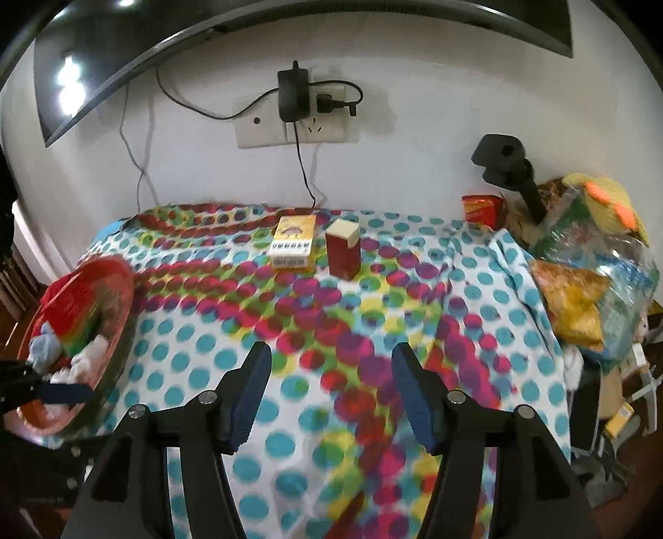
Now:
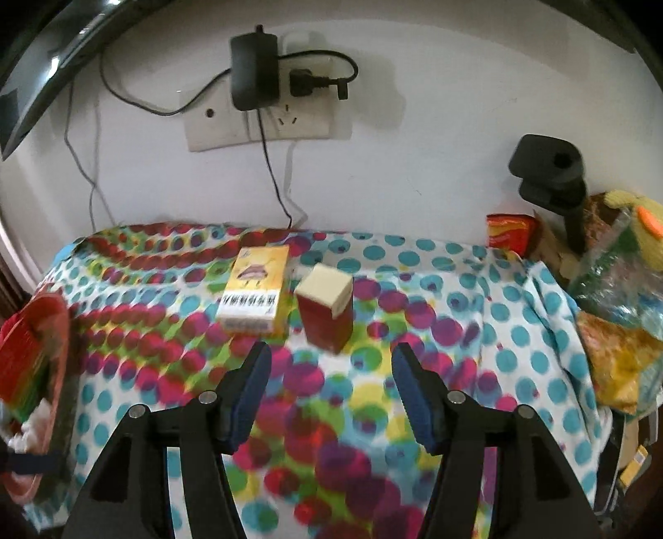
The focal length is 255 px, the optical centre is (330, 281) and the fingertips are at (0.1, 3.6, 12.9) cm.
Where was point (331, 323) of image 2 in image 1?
[347, 252]
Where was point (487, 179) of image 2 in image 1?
[460, 169]
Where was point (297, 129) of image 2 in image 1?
[321, 135]
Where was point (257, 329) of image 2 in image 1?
[296, 265]
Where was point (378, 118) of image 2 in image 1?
[377, 128]
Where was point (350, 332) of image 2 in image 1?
[359, 268]
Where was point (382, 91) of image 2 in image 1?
[379, 108]
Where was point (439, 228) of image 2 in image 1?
[425, 206]
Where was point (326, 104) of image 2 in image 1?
[342, 118]
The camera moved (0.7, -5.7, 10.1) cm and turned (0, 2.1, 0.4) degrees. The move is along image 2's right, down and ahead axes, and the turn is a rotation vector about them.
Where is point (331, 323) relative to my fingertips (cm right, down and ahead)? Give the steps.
Match in image 1: (347, 252)
Lens distortion: small
Without the rotation = (347, 252) rotated by (0, -2.1, -0.4) degrees = (337, 252)
Parallax in y = 252 − 323 = -71 px
Pixels from centre = 252 − 281 = -29 px
Depth = (focal length × move down − pixels from centre × move ahead) / parallax = (255 × (-5.7) − (-29) × 10.1) / (-71) = (-1453.5 − (-292.9)) / (-71) = -1160.6 / (-71) = 16.3 cm
Right of the camera = (x − centre x) × depth / focal length = (331 − 330) × 16.3 / 255 = 0.1 cm
Down from the camera = (y − centre y) × depth / focal length = (323 − 281) × 16.3 / 255 = 2.7 cm
From the fingertips = (right, down, depth) − fingertips = (0.1, 2.7, 16.3) − (0.1, 3.6, 12.9) = (0.0, -0.9, 3.4) cm
Between the fingers? no
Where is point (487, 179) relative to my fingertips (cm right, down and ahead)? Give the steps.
Match in image 1: (460, 169)
Lens distortion: too large to triangulate
Depth by eye ≈ 22.7 cm
Right of the camera ≈ 17.4 cm
Down from the camera ≈ -11.3 cm
From the fingertips = (right, down, depth) − fingertips = (17.4, -11.3, 22.7) − (0.1, 3.6, 12.9) = (17.3, -14.9, 9.8) cm
Between the fingers? no
